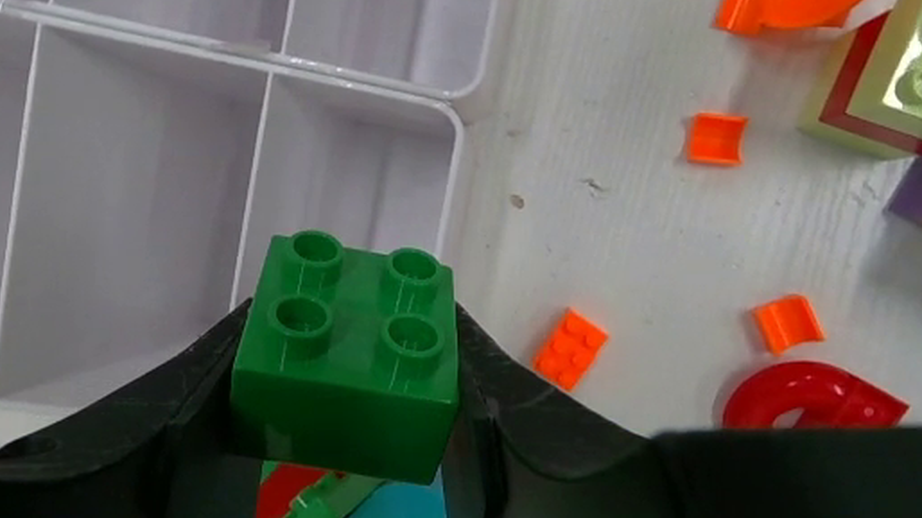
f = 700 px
Determine the physical width of the green lego @ column 345, row 371.
3.3 centimetres
Tell which is farther away: the purple lego @ column 919, row 199 or the green lego @ column 345, row 371.
the purple lego
